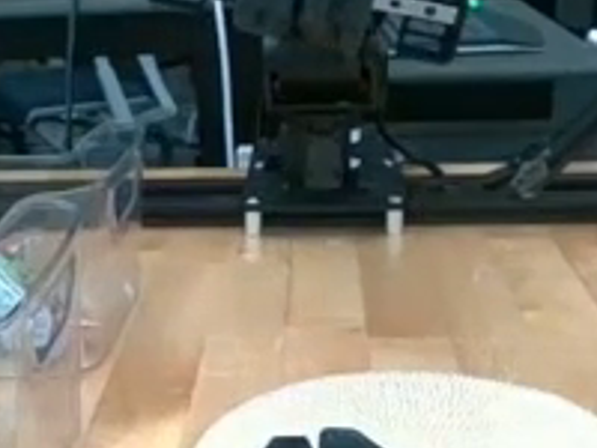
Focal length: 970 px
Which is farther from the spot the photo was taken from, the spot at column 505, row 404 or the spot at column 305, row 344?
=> The spot at column 305, row 344
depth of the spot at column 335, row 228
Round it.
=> Roughly 76 cm
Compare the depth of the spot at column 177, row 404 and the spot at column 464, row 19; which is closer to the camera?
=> The spot at column 177, row 404
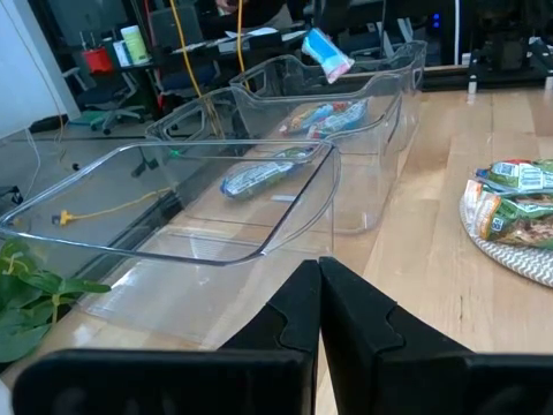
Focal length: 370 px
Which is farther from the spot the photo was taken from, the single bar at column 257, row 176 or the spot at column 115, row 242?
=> The single bar at column 257, row 176
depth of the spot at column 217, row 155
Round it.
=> Roughly 42 cm
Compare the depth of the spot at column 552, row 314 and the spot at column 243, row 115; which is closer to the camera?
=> The spot at column 552, row 314
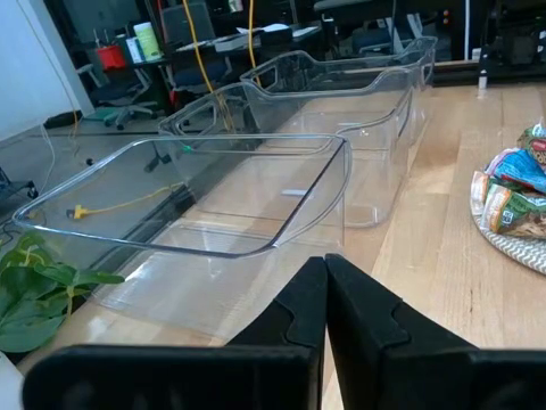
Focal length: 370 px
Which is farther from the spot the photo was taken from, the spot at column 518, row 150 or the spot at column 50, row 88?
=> The spot at column 50, row 88
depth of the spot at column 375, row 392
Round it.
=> Roughly 6 cm
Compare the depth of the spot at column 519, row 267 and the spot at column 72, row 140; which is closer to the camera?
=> The spot at column 519, row 267
